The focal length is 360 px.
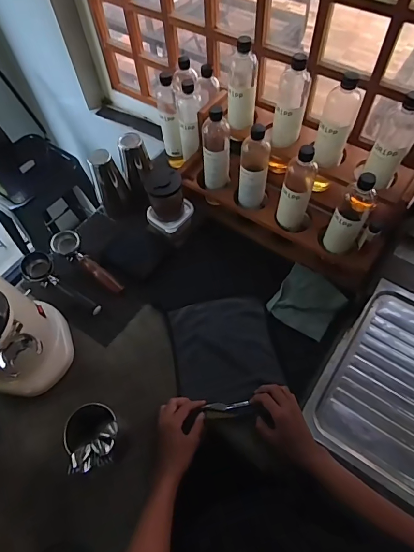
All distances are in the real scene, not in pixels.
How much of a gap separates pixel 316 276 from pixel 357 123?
14.26 inches

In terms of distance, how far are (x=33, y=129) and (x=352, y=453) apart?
1506mm

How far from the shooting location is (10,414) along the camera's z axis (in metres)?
0.769

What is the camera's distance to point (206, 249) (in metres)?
1.049

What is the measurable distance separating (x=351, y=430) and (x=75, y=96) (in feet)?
4.354

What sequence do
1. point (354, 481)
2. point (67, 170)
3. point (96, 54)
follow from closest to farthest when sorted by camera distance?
point (354, 481)
point (96, 54)
point (67, 170)

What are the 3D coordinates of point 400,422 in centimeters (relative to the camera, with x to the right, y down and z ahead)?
(40.8, 31.0, 75.4)

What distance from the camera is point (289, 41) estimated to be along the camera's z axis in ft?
6.889

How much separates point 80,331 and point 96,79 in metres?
0.905

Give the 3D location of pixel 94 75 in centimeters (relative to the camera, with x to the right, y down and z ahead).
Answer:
(-38.8, -68.9, 122.9)

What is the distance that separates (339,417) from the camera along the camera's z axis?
2.499ft

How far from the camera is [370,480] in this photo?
700 mm

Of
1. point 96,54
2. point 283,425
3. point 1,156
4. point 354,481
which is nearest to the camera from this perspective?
point 354,481

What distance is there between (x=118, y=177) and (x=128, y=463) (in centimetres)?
68.0

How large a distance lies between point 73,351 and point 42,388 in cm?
9.9

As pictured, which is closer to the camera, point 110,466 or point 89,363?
point 110,466

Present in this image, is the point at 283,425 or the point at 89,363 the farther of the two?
the point at 89,363

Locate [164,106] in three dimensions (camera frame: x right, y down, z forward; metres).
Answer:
(-0.129, -0.519, 1.092)

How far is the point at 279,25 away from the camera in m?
2.079

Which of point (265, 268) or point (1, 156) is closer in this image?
point (265, 268)

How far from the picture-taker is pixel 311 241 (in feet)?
2.817

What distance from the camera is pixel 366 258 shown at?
814 millimetres

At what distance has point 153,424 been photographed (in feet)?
2.401
